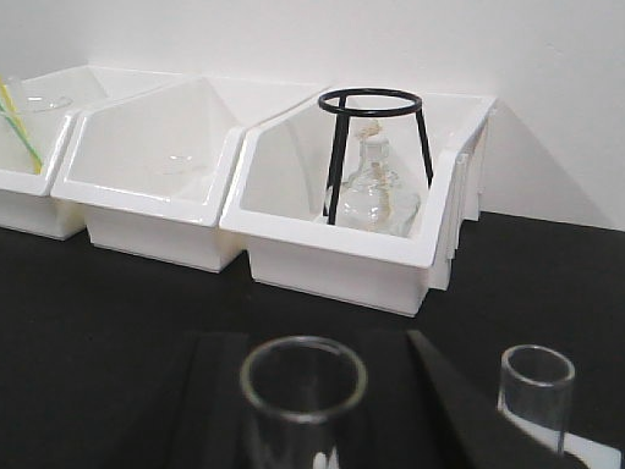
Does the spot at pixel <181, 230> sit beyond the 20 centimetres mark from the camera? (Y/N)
Y
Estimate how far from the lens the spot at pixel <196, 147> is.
64.0 centimetres
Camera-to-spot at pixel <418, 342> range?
11.3 centimetres
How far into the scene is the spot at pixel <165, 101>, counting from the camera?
58.6 centimetres
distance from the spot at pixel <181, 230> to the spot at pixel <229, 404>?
38.1 centimetres
